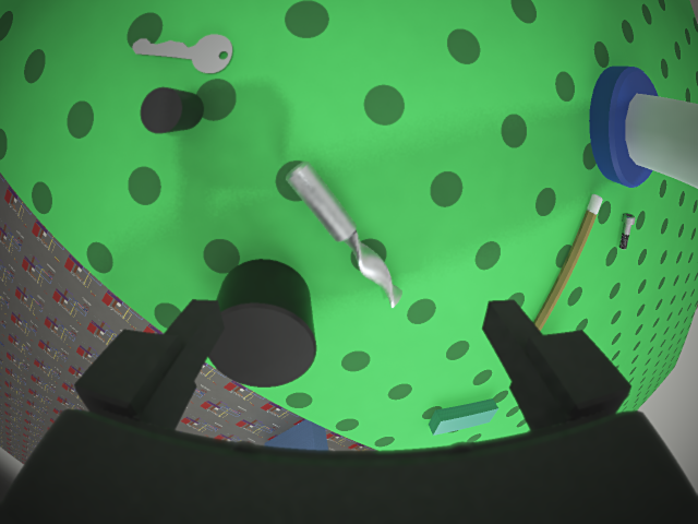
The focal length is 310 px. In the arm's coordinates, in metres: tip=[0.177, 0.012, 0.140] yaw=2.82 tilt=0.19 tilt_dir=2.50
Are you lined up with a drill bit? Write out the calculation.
Drill bit: at (340, 225)
Going straight down, the gripper lands at: (330, 243)
Error right in the image ≈ 0.004 m
Error up in the image ≈ 0.014 m
Image right, in the arm's axes = (cos(yaw), sin(yaw)) = (cos(2.82), sin(2.82)) = (-0.949, 0.316)
Image up, in the arm's axes = (-sin(yaw), cos(yaw)) = (-0.316, -0.949)
Move = error right · image right + error up · image up = 0.004 · (-0.949, 0.316) + 0.014 · (-0.316, -0.949) = (-0.008, -0.012) m
New position = tip + move = (0.177, 0.012) + (-0.008, -0.012) = (0.169, 0.000) m
Distance to move = √((-0.008)² + (-0.012)²) = 0.014 m
Lined up (within 0.02 m)? 0.014 < 0.02, so yes
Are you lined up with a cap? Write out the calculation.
Cap: at (170, 110)
Going straight down, the gripper lands at: (330, 243)
Error right in the image ≈ -0.059 m
Error up in the image ≈ 0.070 m
Image right, in the arm's axes = (cos(yaw), sin(yaw)) = (cos(2.82), sin(2.82)) = (-0.949, 0.316)
Image up, in the arm's axes = (-sin(yaw), cos(yaw)) = (-0.316, -0.949)
Move = error right · image right + error up · image up = -0.059 · (-0.949, 0.316) + 0.070 · (-0.316, -0.949) = (0.034, -0.085) m
New position = tip + move = (0.177, 0.012) + (0.034, -0.085) = (0.211, -0.073) m
Distance to move = √(0.034² + (-0.085)²) = 0.092 m
Lined up (within 0.02 m)? 0.092 ≥ 0.02, so no
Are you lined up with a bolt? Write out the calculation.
Bolt: at (625, 231)
Going straight down, the gripper lands at: (330, 243)
Error right in the image ≈ 0.245 m
Error up in the image ≈ 0.001 m
Image right, in the arm's axes = (cos(yaw), sin(yaw)) = (cos(2.82), sin(2.82)) = (-0.949, 0.316)
Image up, in the arm's axes = (-sin(yaw), cos(yaw)) = (-0.316, -0.949)
Move = error right · image right + error up · image up = 0.245 · (-0.949, 0.316) + 0.001 · (-0.316, -0.949) = (-0.233, 0.076) m
New position = tip + move = (0.177, 0.012) + (-0.233, 0.076) = (-0.056, 0.088) m
Distance to move = √((-0.233)² + 0.076²) = 0.245 m
Lined up (within 0.02 m)? 0.245 ≥ 0.02, so no
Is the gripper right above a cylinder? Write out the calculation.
Cylinder: at (264, 325)
Going straight down, the gripper lands at: (330, 243)
Error right in the image ≈ -0.032 m
Error up in the image ≈ -0.015 m
Image right, in the arm's axes = (cos(yaw), sin(yaw)) = (cos(2.82), sin(2.82)) = (-0.949, 0.316)
Image up, in the arm's axes = (-sin(yaw), cos(yaw)) = (-0.316, -0.949)
Move = error right · image right + error up · image up = -0.032 · (-0.949, 0.316) + (-0.015) · (-0.316, -0.949) = (0.035, 0.004) m
New position = tip + move = (0.177, 0.012) + (0.035, 0.004) = (0.212, 0.016) m
Distance to move = √(0.035² + 0.004²) = 0.035 m
Lined up (within 0.02 m)? 0.035 ≥ 0.02, so no
